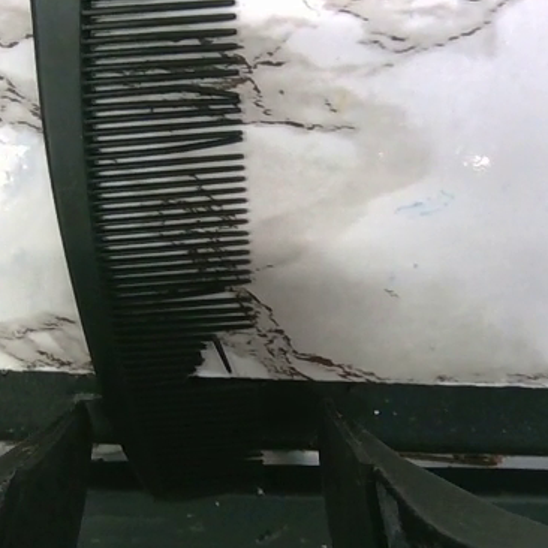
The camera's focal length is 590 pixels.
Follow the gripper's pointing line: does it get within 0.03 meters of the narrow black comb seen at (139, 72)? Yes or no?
no
